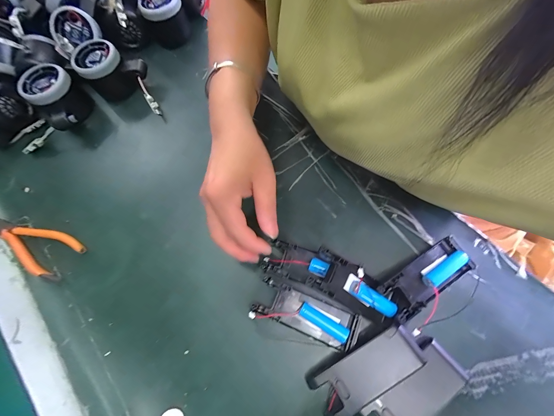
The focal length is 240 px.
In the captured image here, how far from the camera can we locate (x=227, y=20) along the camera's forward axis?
10.22 inches

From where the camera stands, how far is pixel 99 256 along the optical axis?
279 millimetres

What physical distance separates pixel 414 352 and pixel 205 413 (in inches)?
7.86

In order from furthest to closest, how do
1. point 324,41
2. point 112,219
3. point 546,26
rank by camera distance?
point 112,219
point 324,41
point 546,26

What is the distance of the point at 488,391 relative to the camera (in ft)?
0.720

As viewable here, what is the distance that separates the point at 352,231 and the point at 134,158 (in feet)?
0.945

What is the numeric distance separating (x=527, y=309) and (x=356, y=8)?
31.2 centimetres

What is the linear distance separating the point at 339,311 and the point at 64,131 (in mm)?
410

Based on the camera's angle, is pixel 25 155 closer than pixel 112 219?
No

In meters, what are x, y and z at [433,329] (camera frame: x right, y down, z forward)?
(0.151, 0.117, 0.234)

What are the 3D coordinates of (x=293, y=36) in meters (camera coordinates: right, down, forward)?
(0.015, -0.148, 0.209)

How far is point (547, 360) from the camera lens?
0.736 ft

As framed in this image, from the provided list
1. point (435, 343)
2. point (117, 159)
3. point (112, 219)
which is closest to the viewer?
point (435, 343)

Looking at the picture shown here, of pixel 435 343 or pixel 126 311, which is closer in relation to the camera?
pixel 435 343

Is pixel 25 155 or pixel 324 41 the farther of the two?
pixel 25 155

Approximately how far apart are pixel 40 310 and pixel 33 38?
0.355 meters

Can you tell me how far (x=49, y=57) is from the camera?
1.138 ft

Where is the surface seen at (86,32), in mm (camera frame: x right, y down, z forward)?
(-264, -244, 337)

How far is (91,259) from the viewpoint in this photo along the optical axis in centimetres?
27.9

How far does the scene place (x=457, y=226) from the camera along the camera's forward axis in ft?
0.890

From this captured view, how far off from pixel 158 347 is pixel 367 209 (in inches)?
10.49

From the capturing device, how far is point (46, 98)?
302 mm

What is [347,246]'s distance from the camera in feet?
0.876
